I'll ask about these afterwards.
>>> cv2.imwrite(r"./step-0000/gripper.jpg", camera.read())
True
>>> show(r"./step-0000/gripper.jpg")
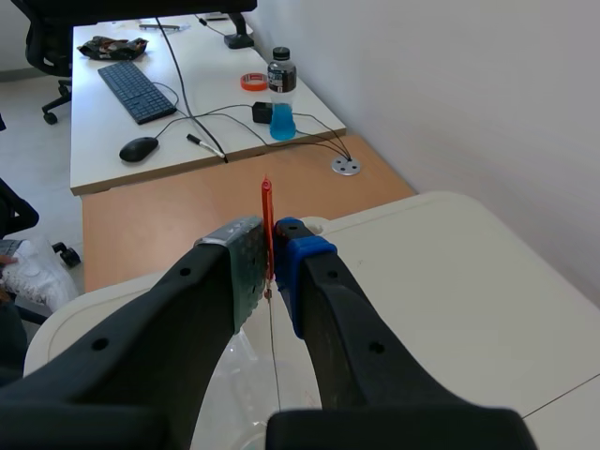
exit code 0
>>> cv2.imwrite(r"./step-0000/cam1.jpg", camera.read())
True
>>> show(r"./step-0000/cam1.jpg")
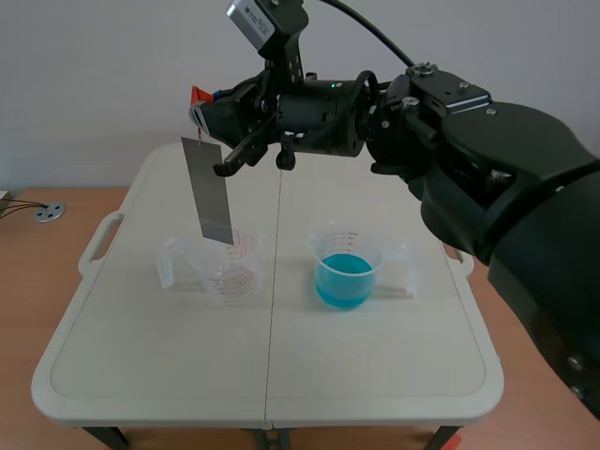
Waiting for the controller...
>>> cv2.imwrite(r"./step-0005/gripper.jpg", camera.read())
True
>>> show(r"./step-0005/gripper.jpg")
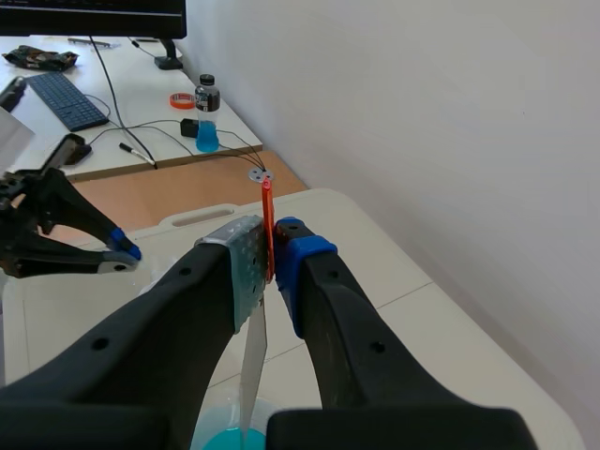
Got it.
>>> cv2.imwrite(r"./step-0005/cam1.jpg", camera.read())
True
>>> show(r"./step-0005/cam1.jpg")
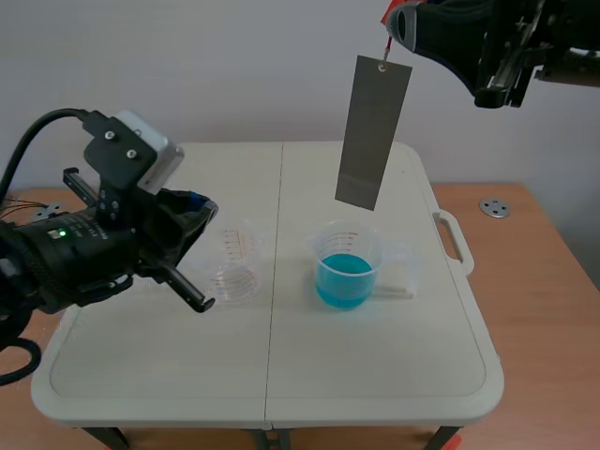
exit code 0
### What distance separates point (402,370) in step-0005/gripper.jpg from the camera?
61 millimetres

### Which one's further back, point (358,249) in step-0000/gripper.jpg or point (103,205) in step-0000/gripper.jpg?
point (103,205) in step-0000/gripper.jpg

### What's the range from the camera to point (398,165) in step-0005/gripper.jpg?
785 millimetres

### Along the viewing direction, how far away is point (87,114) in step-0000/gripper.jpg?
1030 millimetres

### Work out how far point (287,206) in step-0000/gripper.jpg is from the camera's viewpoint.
802 millimetres

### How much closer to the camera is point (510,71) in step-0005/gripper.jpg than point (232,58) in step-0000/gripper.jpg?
765 millimetres

